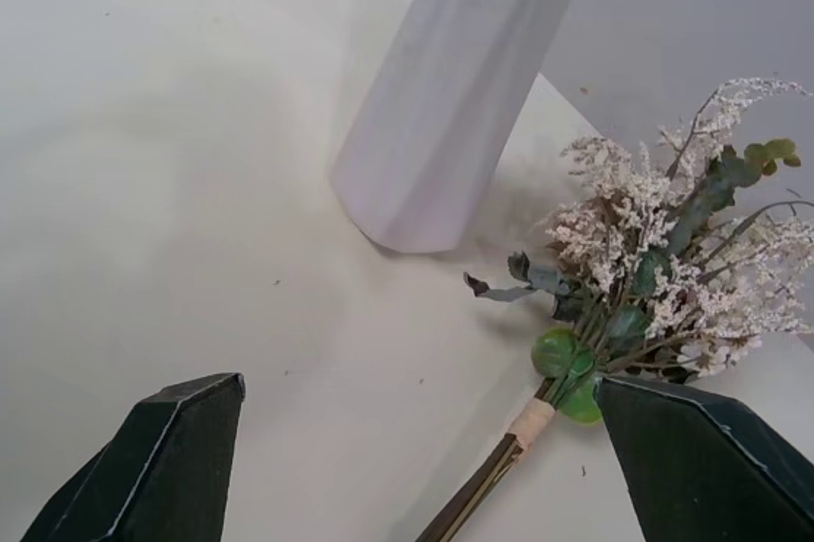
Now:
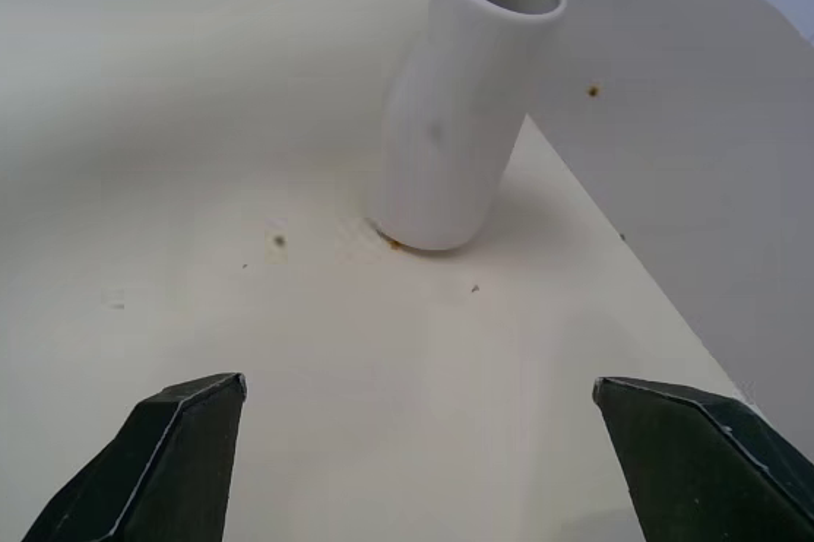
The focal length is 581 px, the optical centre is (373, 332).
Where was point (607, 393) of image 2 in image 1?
on the gripper
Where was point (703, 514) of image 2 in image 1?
on the gripper
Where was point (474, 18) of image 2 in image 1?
out of view
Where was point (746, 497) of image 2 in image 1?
on the gripper
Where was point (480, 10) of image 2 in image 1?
out of view
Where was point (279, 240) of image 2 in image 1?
out of view
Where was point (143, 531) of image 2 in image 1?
on the gripper
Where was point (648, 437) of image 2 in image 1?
on the gripper
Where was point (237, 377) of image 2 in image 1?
on the gripper
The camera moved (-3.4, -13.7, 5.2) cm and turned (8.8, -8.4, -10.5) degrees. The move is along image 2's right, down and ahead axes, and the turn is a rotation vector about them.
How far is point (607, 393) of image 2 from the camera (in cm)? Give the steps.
Match in image 1: it moves with the camera, so can't triangulate
Depth by eye ≈ 10.1 cm
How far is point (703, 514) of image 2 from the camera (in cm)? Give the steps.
Match in image 1: it moves with the camera, so can't triangulate
Depth by eye ≈ 7.4 cm
